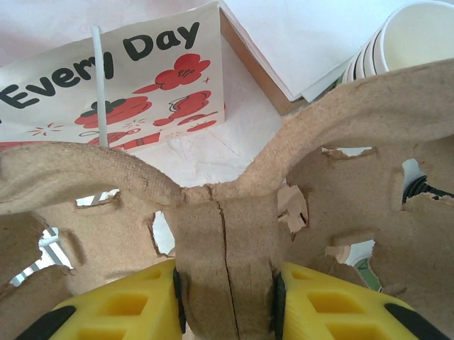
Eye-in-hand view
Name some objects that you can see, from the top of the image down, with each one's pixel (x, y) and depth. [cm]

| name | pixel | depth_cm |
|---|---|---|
| white plastic straw | [96, 30] | 12.6 |
| white paper cup | [421, 32] | 23.8 |
| white paper stack | [304, 46] | 33.9 |
| white paper cup | [359, 65] | 26.3 |
| white paper cup | [369, 66] | 24.5 |
| white paper bag | [163, 76] | 18.6 |
| white paper cup | [350, 78] | 27.9 |

